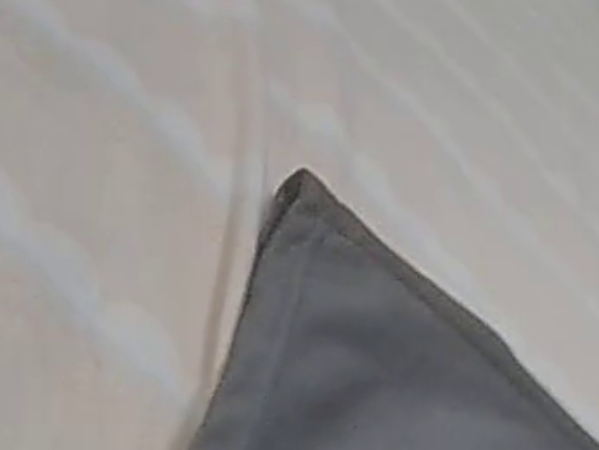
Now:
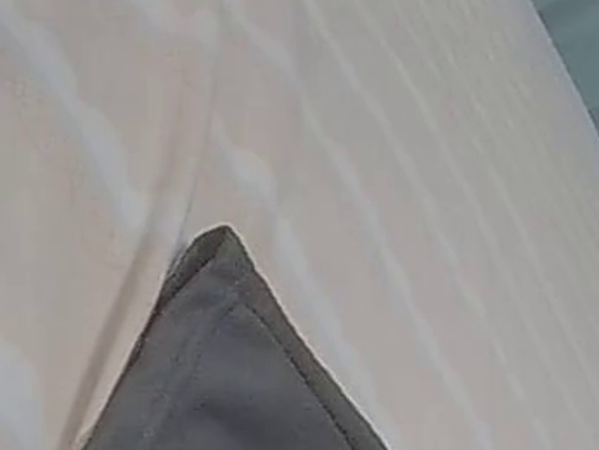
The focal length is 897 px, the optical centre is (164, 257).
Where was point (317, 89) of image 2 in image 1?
[363, 32]
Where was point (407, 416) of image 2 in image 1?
[519, 307]
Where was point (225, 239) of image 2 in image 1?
[305, 180]
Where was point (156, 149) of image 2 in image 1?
[226, 118]
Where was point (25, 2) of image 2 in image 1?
[78, 22]
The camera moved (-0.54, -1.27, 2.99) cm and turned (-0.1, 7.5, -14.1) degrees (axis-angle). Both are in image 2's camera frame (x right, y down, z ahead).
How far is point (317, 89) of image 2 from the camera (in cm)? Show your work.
Same point in image 1: (363, 32)
Lens distortion: too large to triangulate
Depth: about 39.4 cm
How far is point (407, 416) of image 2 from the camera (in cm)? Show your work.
Same point in image 1: (519, 307)
Lens distortion: too large to triangulate
Depth: about 34.8 cm
